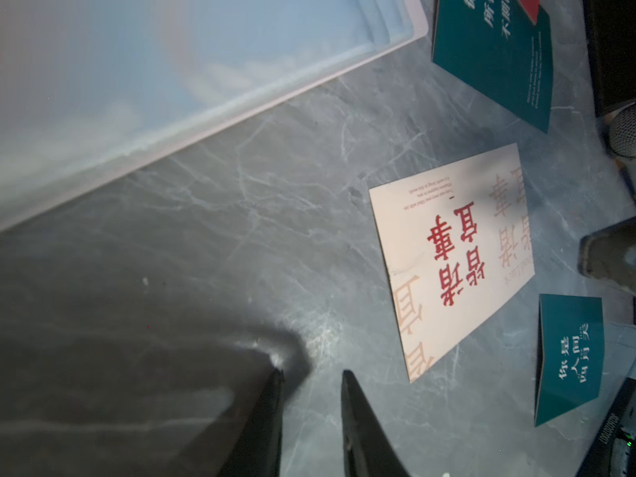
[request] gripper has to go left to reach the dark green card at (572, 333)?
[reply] no
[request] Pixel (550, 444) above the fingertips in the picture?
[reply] no
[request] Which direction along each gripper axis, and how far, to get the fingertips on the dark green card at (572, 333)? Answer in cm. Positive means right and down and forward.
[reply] (+22.5, +8.9, +10.8)
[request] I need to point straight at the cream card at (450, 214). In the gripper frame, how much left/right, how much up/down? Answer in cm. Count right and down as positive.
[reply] (+7.6, -3.0)
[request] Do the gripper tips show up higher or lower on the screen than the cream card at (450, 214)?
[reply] lower
